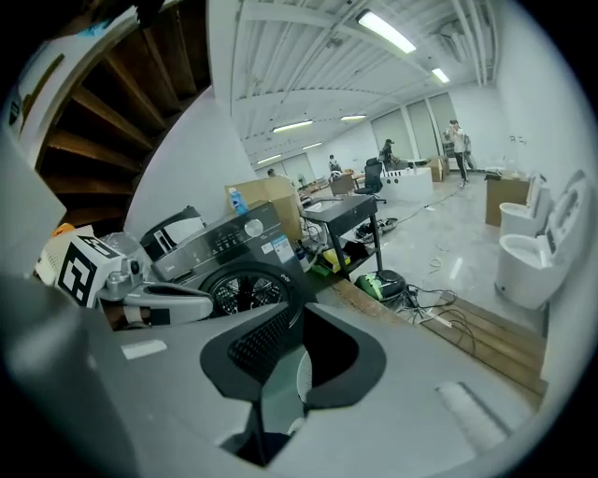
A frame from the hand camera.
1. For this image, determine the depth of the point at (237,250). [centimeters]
About 48.2 cm
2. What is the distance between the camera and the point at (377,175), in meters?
About 2.682 m
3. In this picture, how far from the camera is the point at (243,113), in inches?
About 83.4 in
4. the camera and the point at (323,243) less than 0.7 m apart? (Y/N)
N
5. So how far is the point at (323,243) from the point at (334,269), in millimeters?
About 359 mm
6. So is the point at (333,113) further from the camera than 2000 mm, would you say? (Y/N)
Y
